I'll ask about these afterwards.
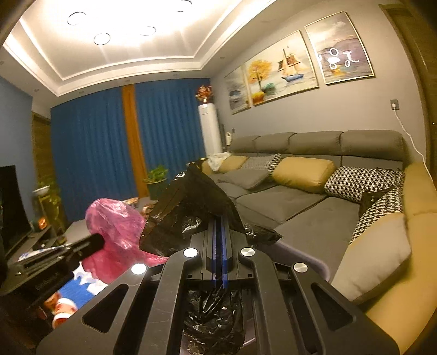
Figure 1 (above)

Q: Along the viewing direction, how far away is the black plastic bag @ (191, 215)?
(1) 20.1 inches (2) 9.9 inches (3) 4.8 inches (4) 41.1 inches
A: (3) 4.8 inches
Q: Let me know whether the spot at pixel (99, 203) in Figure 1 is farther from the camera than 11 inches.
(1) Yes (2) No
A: (2) No
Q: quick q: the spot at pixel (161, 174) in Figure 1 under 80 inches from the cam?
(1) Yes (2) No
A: (1) Yes
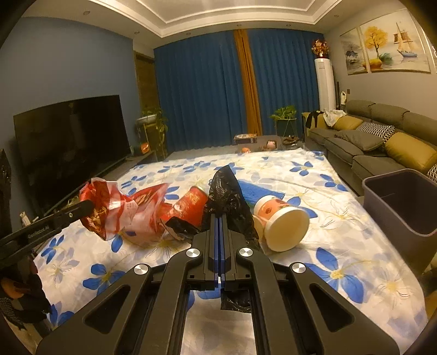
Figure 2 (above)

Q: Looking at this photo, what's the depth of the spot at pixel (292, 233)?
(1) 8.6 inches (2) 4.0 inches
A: (1) 8.6 inches
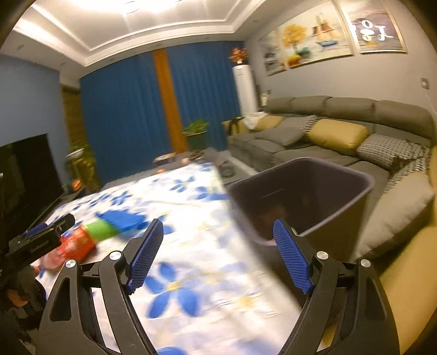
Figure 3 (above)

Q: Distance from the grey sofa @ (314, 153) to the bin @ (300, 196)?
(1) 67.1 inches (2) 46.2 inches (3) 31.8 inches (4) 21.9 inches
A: (2) 46.2 inches
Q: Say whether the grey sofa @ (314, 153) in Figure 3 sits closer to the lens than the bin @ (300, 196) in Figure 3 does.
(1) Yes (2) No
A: (2) No
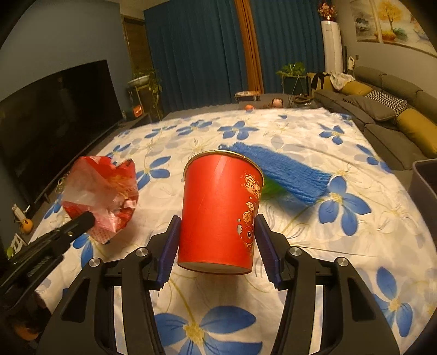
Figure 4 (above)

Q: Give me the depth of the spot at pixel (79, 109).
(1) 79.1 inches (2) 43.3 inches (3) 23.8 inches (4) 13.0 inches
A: (2) 43.3 inches
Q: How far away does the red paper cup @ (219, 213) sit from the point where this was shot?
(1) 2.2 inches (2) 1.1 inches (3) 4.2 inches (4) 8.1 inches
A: (3) 4.2 inches
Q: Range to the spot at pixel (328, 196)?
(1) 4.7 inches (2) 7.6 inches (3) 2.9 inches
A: (2) 7.6 inches
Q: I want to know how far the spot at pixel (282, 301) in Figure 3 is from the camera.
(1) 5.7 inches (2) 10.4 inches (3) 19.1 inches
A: (1) 5.7 inches
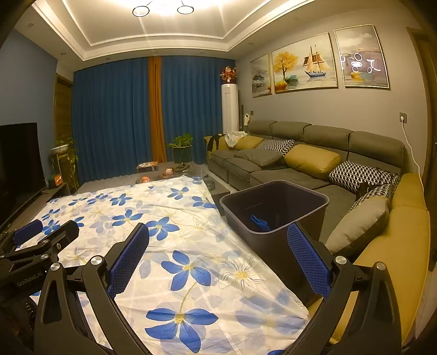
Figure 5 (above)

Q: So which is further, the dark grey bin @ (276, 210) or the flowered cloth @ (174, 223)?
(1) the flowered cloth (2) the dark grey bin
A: (2) the dark grey bin
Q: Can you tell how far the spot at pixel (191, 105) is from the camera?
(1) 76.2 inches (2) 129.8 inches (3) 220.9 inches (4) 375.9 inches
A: (2) 129.8 inches
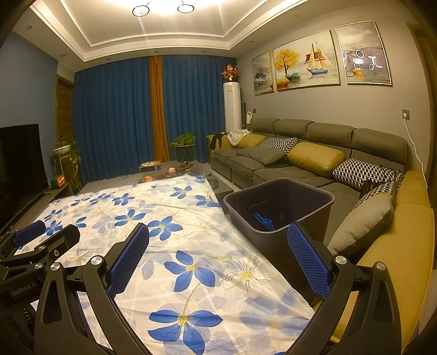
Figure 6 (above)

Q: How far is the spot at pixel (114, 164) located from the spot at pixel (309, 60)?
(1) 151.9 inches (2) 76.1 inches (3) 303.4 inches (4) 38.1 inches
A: (1) 151.9 inches
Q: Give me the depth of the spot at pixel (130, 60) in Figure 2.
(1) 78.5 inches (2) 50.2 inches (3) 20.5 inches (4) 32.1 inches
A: (1) 78.5 inches
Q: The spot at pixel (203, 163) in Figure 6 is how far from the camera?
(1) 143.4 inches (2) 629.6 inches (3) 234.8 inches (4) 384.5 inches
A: (1) 143.4 inches
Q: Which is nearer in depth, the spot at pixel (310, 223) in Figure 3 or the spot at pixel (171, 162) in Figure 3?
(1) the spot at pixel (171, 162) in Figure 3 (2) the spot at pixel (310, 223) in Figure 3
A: (2) the spot at pixel (310, 223) in Figure 3
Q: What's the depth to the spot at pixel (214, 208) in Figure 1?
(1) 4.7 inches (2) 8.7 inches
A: (1) 4.7 inches
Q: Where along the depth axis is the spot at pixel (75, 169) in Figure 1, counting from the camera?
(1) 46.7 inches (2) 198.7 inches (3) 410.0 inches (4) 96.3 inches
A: (4) 96.3 inches
